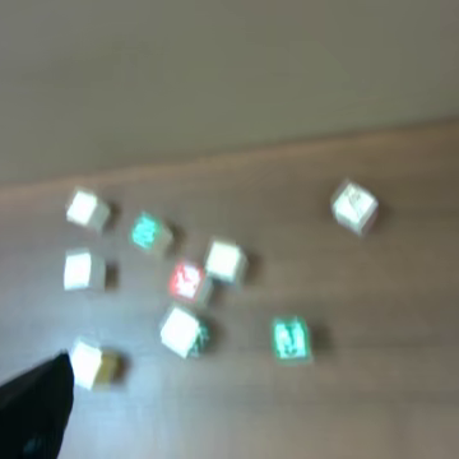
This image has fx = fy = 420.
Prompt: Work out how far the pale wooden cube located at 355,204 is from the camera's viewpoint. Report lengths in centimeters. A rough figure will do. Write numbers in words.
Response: forty centimetres

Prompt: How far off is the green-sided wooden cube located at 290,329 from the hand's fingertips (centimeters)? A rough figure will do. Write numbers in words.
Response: twenty-eight centimetres

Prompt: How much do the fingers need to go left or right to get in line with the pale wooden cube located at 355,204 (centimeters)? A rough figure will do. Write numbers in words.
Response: right by eight centimetres

